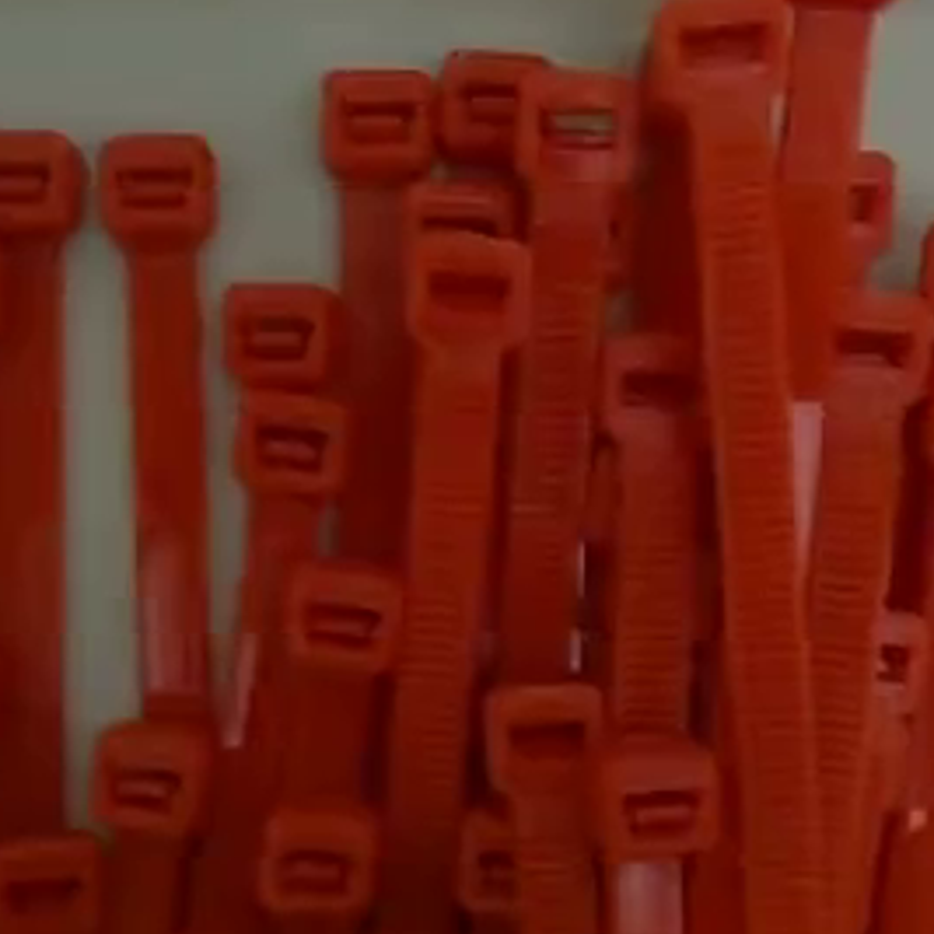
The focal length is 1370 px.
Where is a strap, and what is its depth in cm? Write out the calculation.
Position in the image: (372, 110)
Endpoints: (377, 71), (377, 561)
Apparent size = 561 - 71 = 490 px
Real size ~ 4.0 cm
Distance from the camera = focal length * real size / apparent size = 1370 * 4.0 / 490 = 11.2 cm
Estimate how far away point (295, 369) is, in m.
0.110
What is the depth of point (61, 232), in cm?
11.3
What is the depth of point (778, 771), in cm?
10.3
